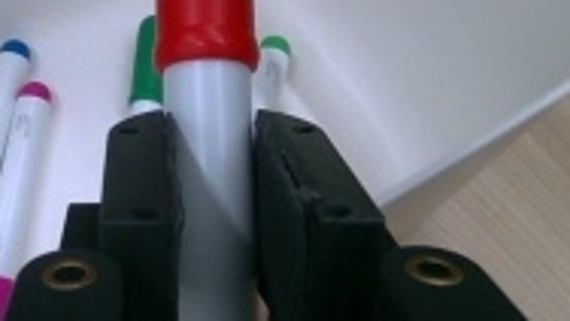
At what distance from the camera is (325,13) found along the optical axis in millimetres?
304

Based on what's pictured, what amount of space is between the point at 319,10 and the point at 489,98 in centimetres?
9.5

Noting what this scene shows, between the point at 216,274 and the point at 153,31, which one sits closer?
the point at 216,274

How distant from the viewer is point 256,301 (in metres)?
0.100

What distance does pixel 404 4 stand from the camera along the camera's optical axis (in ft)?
0.853

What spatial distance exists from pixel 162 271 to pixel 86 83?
9.35 inches

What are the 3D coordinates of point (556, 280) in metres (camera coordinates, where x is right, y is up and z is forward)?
(0.105, -0.047, 0.292)

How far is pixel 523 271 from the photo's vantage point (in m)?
0.292

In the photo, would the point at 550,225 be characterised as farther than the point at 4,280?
Yes

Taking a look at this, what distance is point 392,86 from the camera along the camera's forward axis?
0.952 feet

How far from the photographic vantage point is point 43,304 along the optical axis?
2.53 inches

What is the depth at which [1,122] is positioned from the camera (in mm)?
272

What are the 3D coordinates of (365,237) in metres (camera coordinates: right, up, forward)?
(0.009, -0.009, 0.078)

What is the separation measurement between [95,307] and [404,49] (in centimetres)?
22.6

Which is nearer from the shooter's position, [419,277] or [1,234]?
[419,277]

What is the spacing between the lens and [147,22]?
0.976 ft

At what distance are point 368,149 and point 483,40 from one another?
0.078m
